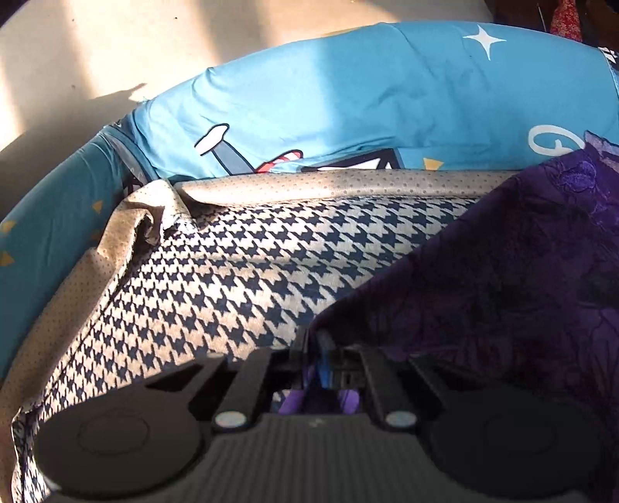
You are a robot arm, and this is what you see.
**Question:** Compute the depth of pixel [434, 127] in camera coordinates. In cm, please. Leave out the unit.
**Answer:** 24.7

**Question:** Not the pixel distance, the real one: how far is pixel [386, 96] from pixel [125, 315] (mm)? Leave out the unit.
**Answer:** 345

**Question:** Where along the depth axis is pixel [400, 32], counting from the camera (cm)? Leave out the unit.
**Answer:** 21.3

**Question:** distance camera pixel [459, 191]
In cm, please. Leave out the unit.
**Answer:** 24.5

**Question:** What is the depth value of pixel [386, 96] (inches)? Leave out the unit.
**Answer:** 9.7

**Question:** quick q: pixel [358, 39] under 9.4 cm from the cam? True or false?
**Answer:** false

